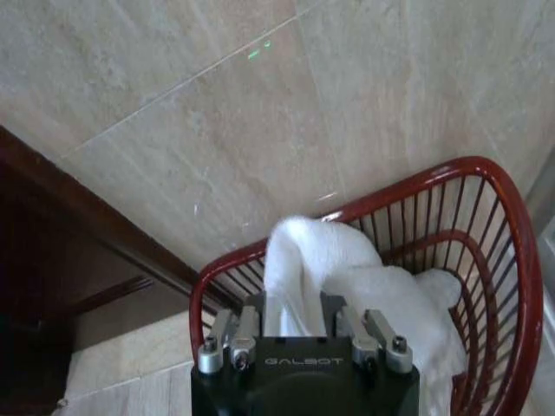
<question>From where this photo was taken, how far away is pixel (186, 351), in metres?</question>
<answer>Its depth is about 0.815 m.</answer>
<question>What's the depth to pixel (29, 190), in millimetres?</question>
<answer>251 mm, roughly.</answer>
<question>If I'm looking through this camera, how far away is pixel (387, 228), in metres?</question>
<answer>Approximately 0.398 m.</answer>
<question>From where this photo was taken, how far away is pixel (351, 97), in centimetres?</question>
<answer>About 25.1 cm.</answer>
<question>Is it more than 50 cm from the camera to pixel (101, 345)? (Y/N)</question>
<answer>Y</answer>
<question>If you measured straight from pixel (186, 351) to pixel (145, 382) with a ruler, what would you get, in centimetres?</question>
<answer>About 16.0 cm.</answer>
